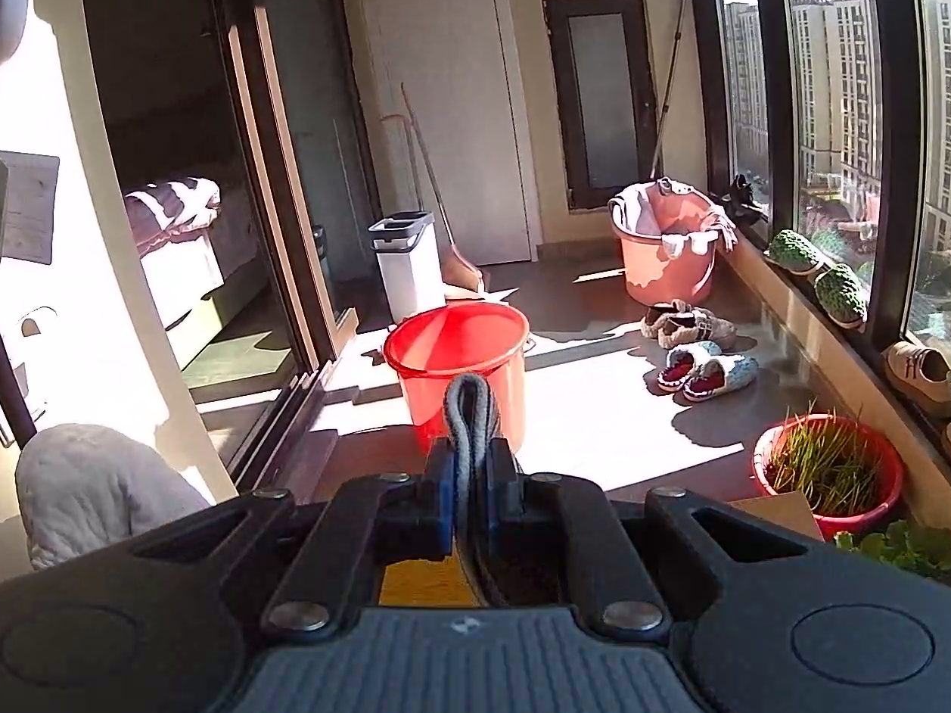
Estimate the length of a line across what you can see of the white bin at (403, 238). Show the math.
Actual size ≈ 22.1 cm
Opposite edges: (380, 272), (438, 257)
Apparent size = √((438 − 380)² + (272 − 257)²) = 60 px
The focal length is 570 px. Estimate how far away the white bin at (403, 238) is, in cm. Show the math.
Distance from the camera = focal length × actual size ÷ apparent size = 570 × 22.1 ÷ 60 = 209.9 cm
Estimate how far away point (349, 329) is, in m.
1.963
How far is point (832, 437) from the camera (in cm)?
99.3
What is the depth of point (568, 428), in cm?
139.9
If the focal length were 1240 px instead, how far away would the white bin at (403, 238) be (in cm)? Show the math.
Distance from the camera = focal length × actual size ÷ apparent size = 1240 × 22.1 ÷ 60 = 456.7 cm
